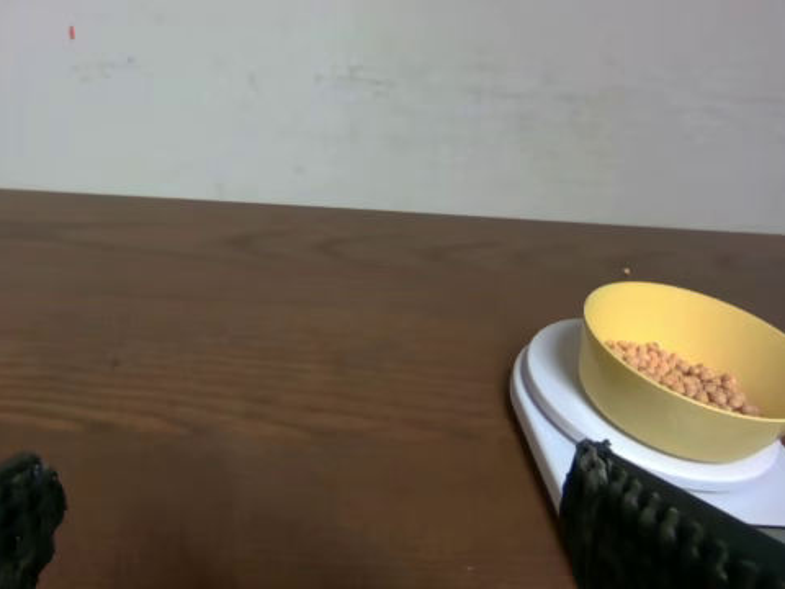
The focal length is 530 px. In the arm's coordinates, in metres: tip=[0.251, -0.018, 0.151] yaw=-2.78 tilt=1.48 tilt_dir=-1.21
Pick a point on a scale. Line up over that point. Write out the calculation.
Scale: pixel (556, 401)
Spot straight below the gripper: below the picture
Offset right in the picture ≈ 0.152 m
Offset up in the picture ≈ 0.169 m
Picture right, in the arm's axes = (cos(yaw), sin(yaw)) = (cos(-2.78), sin(-2.78)) = (-0.935, -0.354)
Picture up, in the arm's axes = (-sin(yaw), cos(yaw)) = (0.354, -0.935)
Move = offset right × picture right + offset up × picture up = 0.152 × (-0.935, -0.354) + 0.169 × (0.354, -0.935) = (-0.082, -0.212) m
Target = tip + move = (0.251, -0.018) + (-0.082, -0.212) = (0.169, -0.230) m
Distance to move = √((-0.082)² + (-0.212)²) = 0.227 m
Lined up to begin with (within 0.02 m)? 0.227 ≥ 0.02, so no
